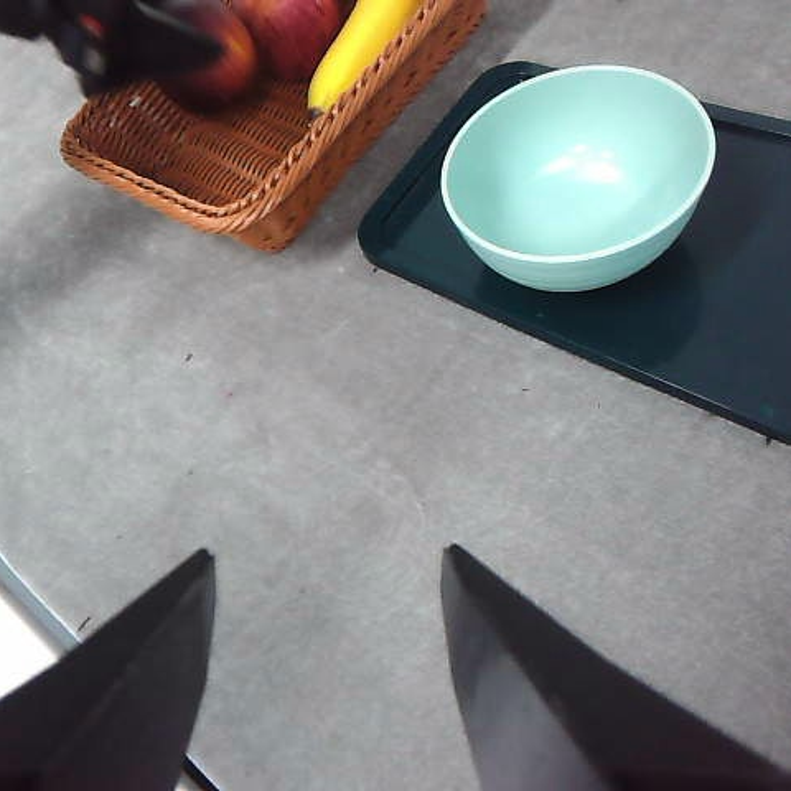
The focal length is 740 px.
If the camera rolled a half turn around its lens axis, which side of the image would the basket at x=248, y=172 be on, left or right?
right
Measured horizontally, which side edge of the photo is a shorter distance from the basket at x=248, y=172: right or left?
left
